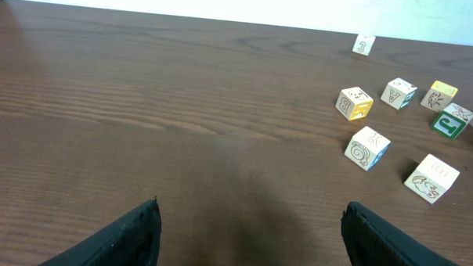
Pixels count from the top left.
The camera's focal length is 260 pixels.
State the lateral offset of the green-edged block with respect to the gripper tips.
right 24.7 centimeters
Compute the depth of the green-edged block in camera coordinates.
31.8 centimeters
